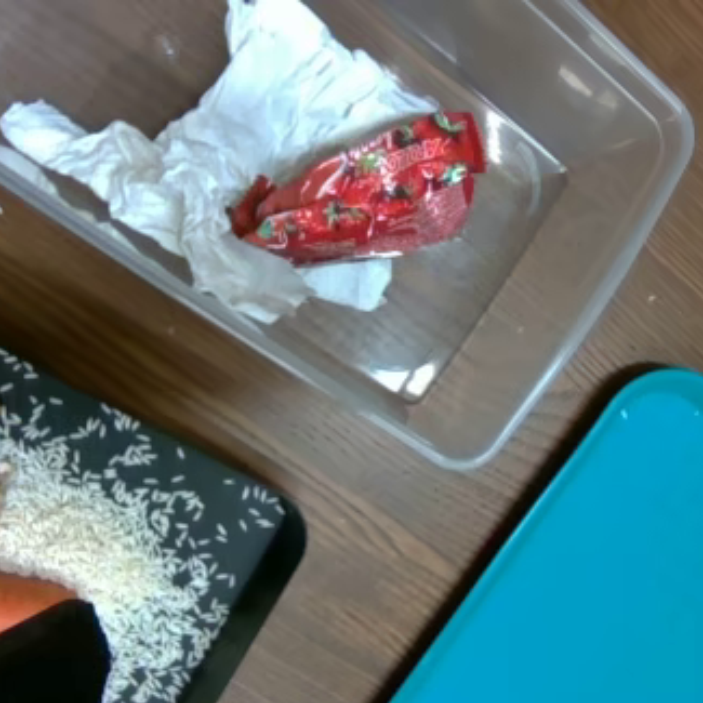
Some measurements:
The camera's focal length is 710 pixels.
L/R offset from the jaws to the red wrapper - left by 2.8cm
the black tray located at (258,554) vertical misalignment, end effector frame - down by 16.7cm
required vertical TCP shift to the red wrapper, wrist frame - up by 1.1cm
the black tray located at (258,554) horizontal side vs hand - left
